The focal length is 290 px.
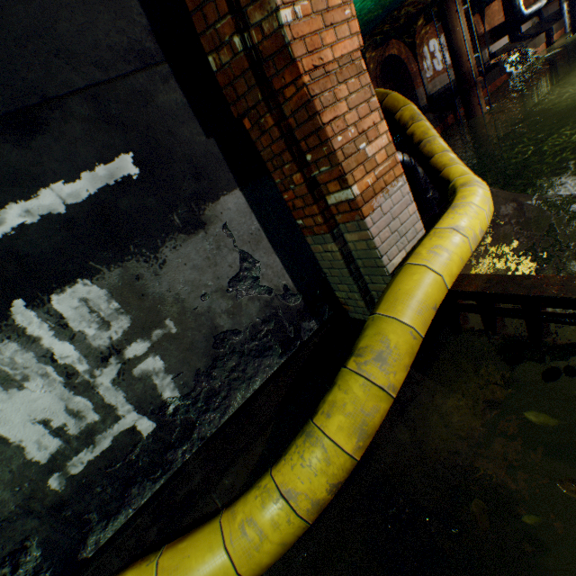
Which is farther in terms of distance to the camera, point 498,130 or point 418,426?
point 498,130

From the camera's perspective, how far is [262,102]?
2078 mm

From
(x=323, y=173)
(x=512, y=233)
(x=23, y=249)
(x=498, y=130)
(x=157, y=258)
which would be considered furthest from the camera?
(x=498, y=130)

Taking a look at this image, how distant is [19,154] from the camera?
1.66 m

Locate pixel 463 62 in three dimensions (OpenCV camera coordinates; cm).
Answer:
(893, -1145, 1462)

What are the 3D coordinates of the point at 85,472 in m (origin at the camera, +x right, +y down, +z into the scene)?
(-1.40, 1.28, 2.00)

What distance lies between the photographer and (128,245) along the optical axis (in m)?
2.03

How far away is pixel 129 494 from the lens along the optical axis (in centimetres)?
215

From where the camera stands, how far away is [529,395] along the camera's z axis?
84.7 inches

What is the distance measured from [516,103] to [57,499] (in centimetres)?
3188

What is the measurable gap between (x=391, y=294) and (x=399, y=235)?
0.65m

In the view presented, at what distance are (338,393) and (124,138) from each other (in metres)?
2.28

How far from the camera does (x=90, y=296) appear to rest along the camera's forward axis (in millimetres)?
1936

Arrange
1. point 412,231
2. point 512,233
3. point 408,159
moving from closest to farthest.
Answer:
point 412,231 < point 512,233 < point 408,159

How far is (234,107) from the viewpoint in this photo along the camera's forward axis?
229 centimetres

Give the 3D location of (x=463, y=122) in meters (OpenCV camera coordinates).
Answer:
(9.92, -9.36, 16.33)

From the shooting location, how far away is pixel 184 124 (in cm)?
214

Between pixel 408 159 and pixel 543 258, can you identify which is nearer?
pixel 543 258

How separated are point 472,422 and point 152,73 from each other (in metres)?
3.32

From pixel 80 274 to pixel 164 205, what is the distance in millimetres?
730

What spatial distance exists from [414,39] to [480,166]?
868 centimetres

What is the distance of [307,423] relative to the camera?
6.88 feet
